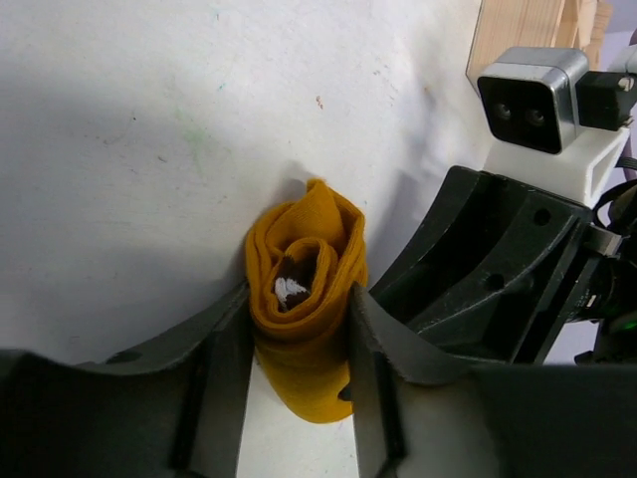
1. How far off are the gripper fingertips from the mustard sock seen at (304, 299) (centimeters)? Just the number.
1.3
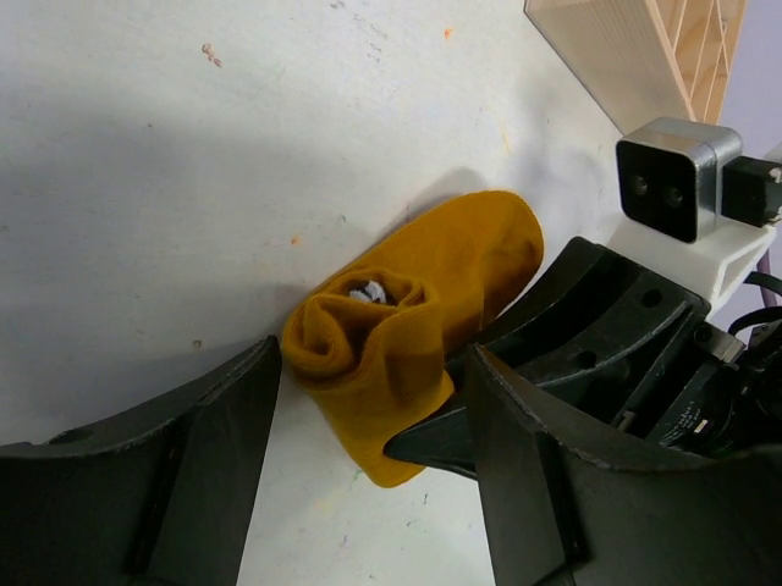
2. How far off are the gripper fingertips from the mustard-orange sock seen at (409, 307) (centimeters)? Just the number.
1.9
